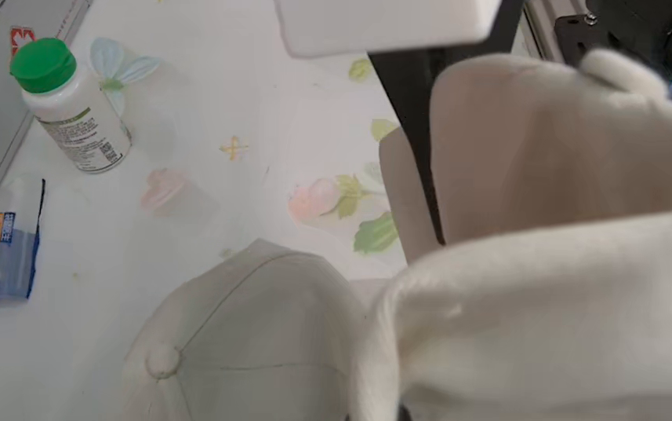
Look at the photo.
**How much distance separates the camera from the point at (265, 121)?
1) 48.1 centimeters
2) 103.5 centimeters
3) 222.8 centimeters
4) 479.6 centimeters**
1) 48.1 centimeters

**i need the depth for the point at (96, 359)
1) 162.0 centimeters
2) 101.3 centimeters
3) 39.6 centimeters
4) 63.3 centimeters**
3) 39.6 centimeters

**What's the camera's distance to the point at (160, 207)?
1) 324.1 centimeters
2) 44.9 centimeters
3) 167.7 centimeters
4) 86.7 centimeters**
2) 44.9 centimeters

**Kindly provide the distance between the point at (341, 236) and the point at (327, 10).
1) 34.5 centimeters
2) 19.9 centimeters**
1) 34.5 centimeters

